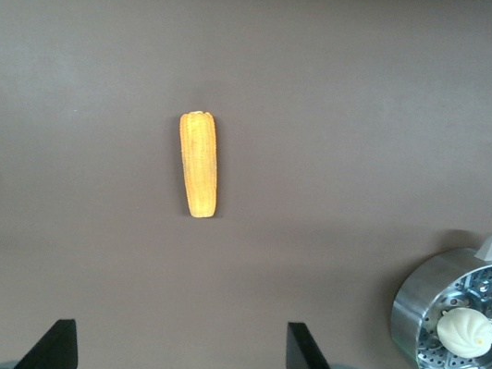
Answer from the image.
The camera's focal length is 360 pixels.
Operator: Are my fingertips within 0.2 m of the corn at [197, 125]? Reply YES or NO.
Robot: NO
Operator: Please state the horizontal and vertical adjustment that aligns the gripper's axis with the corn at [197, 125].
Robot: left by 0.001 m, up by 0.124 m
